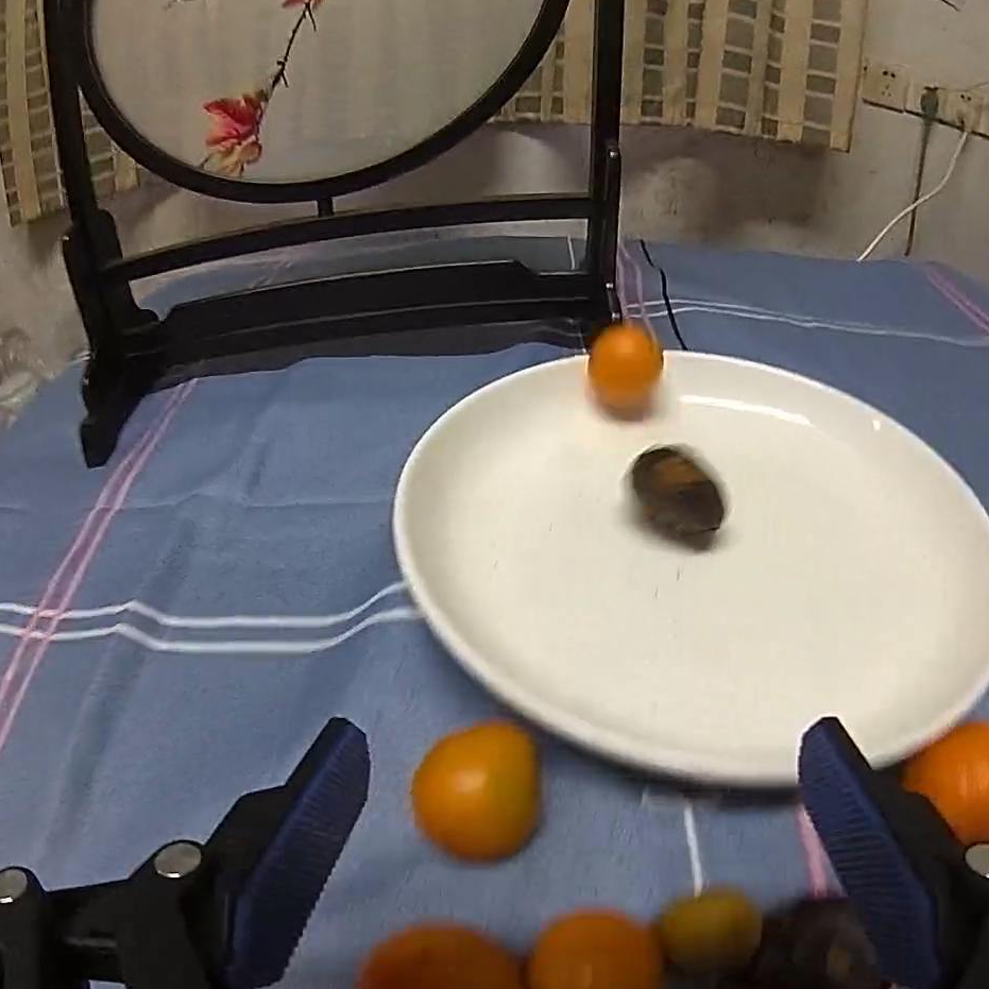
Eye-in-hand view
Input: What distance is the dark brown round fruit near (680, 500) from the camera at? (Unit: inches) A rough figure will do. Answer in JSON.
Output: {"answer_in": 10}
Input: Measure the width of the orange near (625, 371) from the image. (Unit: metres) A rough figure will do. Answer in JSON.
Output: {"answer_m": 0.04}
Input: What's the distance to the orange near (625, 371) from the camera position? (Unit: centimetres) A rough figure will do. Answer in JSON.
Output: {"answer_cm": 31}
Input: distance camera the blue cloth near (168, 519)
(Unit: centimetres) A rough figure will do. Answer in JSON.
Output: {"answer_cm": 28}
